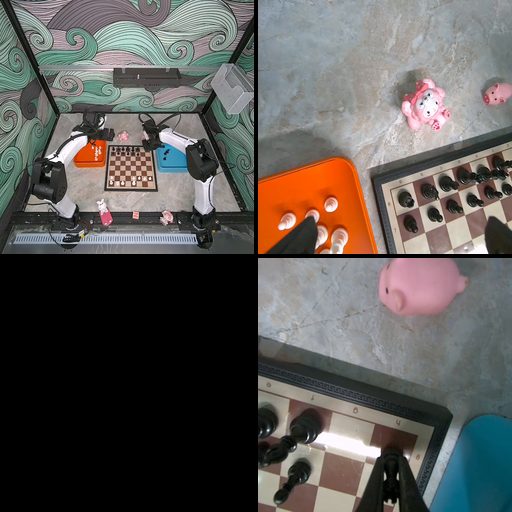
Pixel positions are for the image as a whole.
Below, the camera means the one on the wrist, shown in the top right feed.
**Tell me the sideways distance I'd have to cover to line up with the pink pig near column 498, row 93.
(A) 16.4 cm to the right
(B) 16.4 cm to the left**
(A)

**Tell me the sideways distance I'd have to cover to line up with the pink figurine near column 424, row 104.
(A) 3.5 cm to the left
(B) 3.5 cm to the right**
(B)

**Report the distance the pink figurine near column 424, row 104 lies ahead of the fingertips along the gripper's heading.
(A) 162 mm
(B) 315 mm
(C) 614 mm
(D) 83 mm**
(A)

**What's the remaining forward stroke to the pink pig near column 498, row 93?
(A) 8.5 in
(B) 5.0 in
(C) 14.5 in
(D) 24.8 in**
(A)

